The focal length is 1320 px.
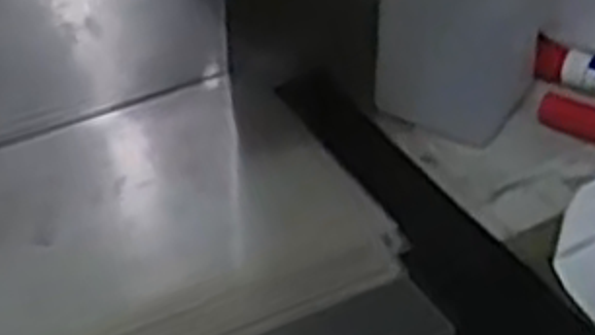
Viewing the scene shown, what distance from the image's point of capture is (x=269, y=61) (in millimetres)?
580

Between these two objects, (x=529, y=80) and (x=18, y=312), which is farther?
(x=529, y=80)

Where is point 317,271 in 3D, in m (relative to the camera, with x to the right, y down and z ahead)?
(0.007, 0.037, 0.470)

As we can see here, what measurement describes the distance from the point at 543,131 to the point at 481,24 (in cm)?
5.7

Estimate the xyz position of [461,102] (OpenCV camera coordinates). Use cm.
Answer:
(6.5, -2.6, 52.1)

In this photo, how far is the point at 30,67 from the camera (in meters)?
0.518

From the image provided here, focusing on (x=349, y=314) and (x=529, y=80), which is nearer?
(x=349, y=314)

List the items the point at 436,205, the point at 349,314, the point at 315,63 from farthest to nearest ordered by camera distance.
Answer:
1. the point at 315,63
2. the point at 436,205
3. the point at 349,314

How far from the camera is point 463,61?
51.3 cm

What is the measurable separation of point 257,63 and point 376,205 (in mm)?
111

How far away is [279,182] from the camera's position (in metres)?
0.504

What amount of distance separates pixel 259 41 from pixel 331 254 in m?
0.148

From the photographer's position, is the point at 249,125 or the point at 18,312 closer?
the point at 18,312

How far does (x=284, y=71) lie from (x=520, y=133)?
4.24 inches

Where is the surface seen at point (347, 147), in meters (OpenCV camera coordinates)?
(0.020, -0.008, 0.525)

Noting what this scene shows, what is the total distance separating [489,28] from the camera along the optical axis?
0.510 meters

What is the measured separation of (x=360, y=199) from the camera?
50.0cm

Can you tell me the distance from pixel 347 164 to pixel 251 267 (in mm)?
68

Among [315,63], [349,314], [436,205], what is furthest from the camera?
[315,63]

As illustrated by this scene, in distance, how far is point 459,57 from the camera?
1.681 feet

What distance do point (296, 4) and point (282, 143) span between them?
4.44 inches

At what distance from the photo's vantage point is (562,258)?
46.5 centimetres

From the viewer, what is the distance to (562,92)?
54.6 centimetres
